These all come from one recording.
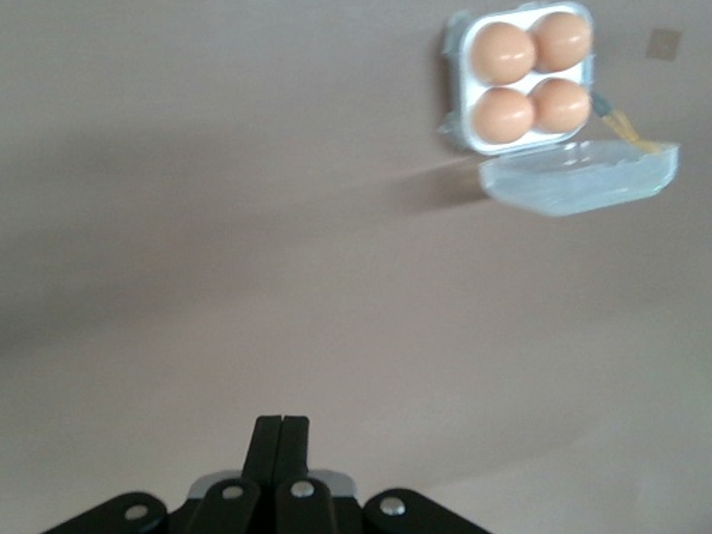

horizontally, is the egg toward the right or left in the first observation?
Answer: right
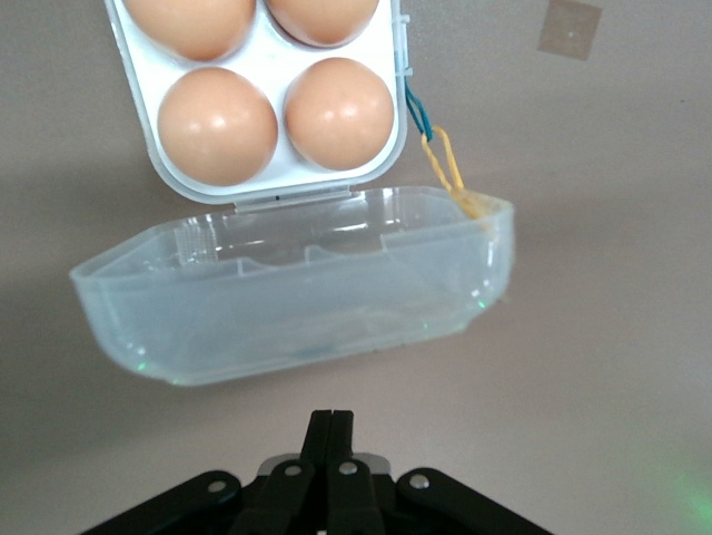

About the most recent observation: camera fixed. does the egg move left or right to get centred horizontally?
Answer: right
